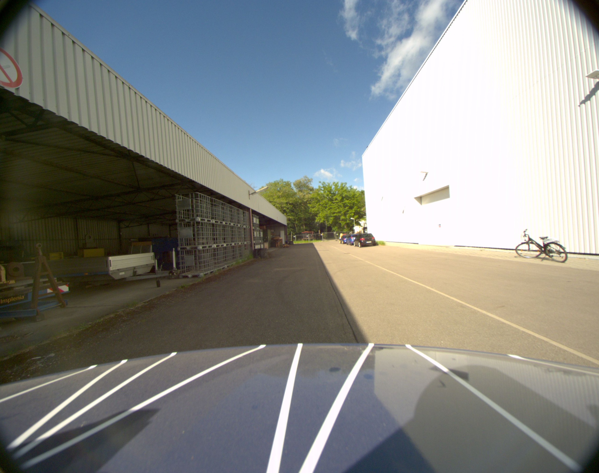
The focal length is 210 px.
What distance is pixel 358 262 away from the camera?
12563 mm

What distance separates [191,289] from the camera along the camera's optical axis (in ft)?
23.6

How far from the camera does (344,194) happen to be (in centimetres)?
5077

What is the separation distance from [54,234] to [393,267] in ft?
76.3

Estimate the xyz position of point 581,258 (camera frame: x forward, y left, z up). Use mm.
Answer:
(7806, -10425, -712)

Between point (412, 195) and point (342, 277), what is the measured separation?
15.7 metres

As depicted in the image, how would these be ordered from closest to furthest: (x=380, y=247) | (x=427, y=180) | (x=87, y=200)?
(x=87, y=200)
(x=427, y=180)
(x=380, y=247)

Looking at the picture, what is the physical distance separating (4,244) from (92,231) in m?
5.85

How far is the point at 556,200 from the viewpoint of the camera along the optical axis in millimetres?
8383

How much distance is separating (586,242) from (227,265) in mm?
14638

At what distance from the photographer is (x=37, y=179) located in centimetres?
947

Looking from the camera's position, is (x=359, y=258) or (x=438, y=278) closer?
(x=438, y=278)

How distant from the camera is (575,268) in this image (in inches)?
262

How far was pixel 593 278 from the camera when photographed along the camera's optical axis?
5.54m

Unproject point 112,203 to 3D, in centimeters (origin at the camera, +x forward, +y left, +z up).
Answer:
(1289, 1155, 216)

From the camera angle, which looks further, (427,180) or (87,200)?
(427,180)

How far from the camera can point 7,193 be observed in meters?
10.5

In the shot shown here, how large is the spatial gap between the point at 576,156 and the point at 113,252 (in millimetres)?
30760

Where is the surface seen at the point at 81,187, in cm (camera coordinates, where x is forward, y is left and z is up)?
(1118, 1164, 274)

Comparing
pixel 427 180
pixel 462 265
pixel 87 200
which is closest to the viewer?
pixel 462 265

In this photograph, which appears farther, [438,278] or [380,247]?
[380,247]

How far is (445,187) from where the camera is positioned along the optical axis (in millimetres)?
15042

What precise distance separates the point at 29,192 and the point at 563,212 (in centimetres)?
2433
